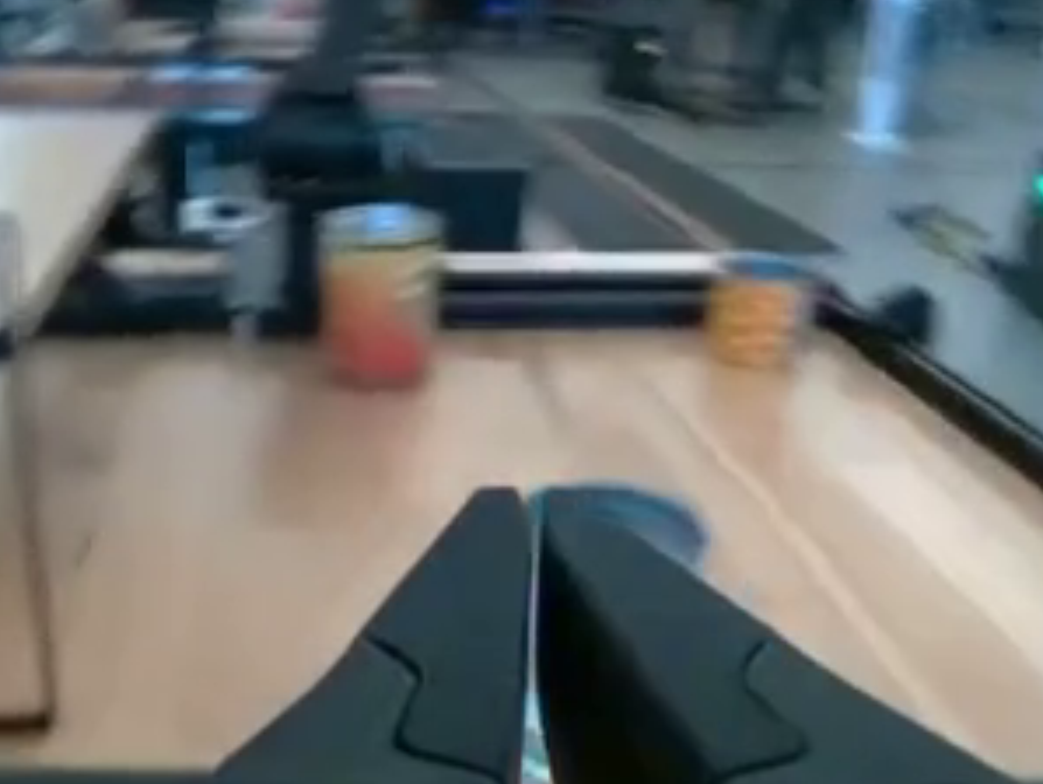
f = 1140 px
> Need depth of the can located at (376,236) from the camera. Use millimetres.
656 millimetres
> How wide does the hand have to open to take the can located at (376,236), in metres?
0.069 metres
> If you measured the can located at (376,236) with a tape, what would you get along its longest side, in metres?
0.109 metres
